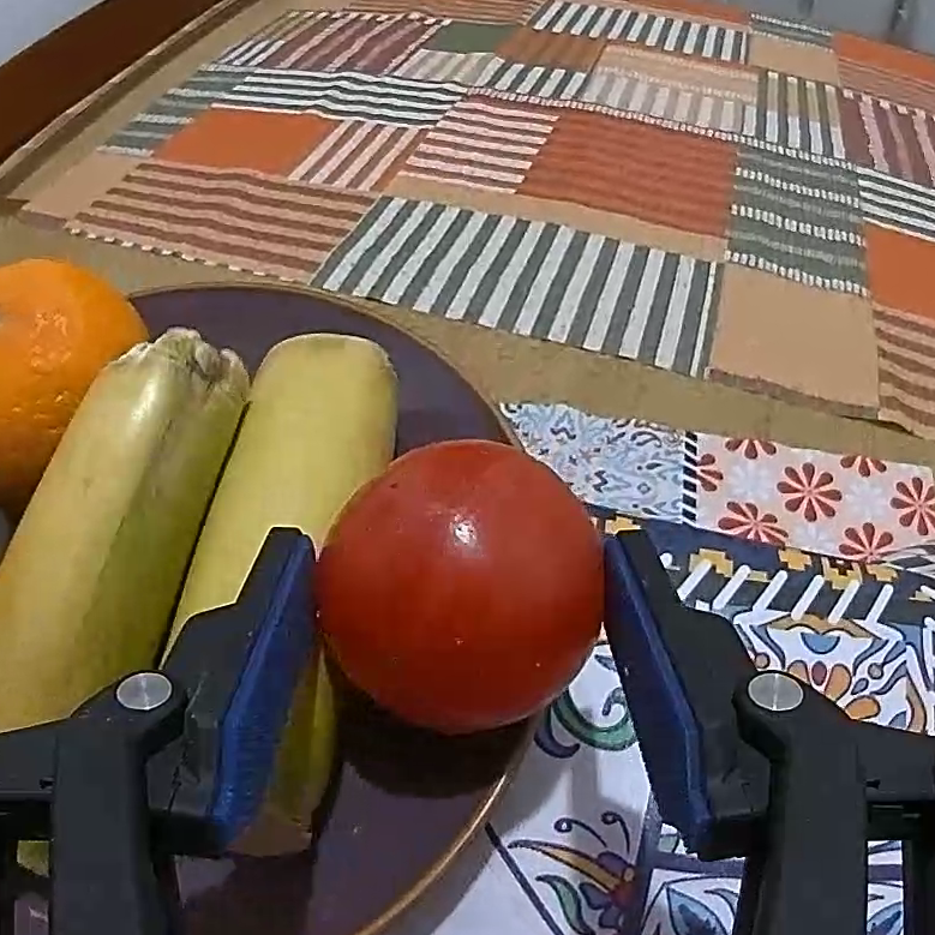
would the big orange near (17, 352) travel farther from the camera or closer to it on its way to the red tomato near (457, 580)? Closer
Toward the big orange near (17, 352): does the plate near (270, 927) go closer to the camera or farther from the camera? Farther
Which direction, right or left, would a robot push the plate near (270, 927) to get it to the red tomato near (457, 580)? Right
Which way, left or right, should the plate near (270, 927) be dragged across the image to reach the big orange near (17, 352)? Left
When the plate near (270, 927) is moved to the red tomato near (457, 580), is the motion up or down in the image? Up
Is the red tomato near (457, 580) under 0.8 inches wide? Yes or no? No
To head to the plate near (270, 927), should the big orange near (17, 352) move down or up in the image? Down
